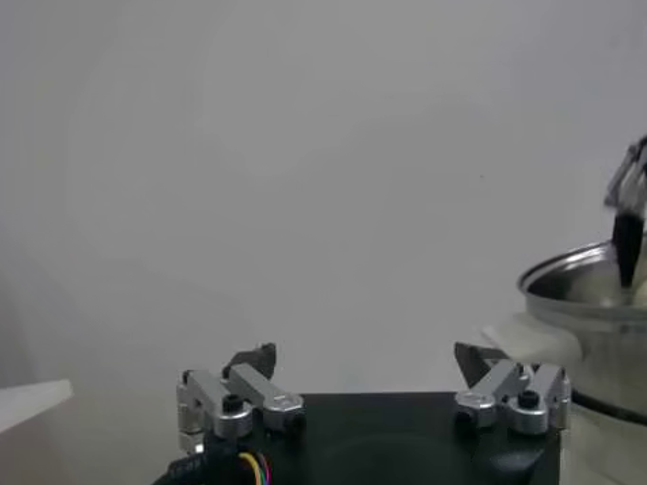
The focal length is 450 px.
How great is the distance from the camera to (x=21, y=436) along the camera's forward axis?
750 millimetres

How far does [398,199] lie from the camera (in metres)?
0.66

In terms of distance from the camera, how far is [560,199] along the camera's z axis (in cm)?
63.2

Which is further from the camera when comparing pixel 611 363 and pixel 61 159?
pixel 61 159

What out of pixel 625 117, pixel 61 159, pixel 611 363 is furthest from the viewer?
pixel 61 159

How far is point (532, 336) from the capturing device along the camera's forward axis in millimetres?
309

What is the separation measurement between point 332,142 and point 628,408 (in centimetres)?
50.2

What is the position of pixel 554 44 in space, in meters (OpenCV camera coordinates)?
(0.328, -0.282, 0.617)

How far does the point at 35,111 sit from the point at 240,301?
43.5cm

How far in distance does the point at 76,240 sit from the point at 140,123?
0.21 metres

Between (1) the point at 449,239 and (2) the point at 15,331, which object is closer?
(1) the point at 449,239

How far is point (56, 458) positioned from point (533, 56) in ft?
3.21

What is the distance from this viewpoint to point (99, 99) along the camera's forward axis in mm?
696

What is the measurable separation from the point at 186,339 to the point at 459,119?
533 mm

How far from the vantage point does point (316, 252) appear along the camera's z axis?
67.6 cm

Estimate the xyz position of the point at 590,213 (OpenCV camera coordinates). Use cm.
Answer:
(38.9, -4.2, 62.9)

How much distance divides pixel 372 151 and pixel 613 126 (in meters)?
0.35

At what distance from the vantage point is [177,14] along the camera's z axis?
67.2cm

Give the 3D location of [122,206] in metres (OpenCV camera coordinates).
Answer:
(-0.311, -0.056, 0.705)

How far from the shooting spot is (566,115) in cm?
62.3

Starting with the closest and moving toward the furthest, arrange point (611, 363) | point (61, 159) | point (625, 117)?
1. point (611, 363)
2. point (625, 117)
3. point (61, 159)

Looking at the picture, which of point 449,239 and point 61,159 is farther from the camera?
point 61,159

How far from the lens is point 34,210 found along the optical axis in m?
0.72
